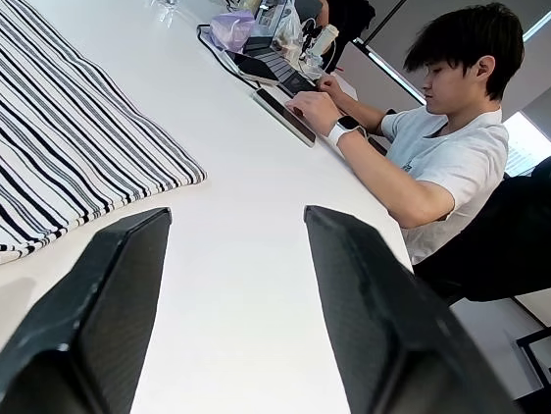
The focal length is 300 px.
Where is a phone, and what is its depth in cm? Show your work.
Pixel: (261, 95)
Opposite edges: (255, 91), (314, 141)
Apparent span = sqrt((314 - 255)^2 + (141 - 91)^2) = 77 px
Real span ≈ 13.7 cm
Distance = focal length * real span / apparent span = 300 * 13.7 / 77 = 53.4 cm
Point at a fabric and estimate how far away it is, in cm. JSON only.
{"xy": [41, 148], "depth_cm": 20.1}
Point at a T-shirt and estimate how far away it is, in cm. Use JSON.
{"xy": [464, 161], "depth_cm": 62.0}
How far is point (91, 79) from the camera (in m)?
0.28
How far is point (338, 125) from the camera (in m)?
0.58
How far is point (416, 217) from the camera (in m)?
0.54
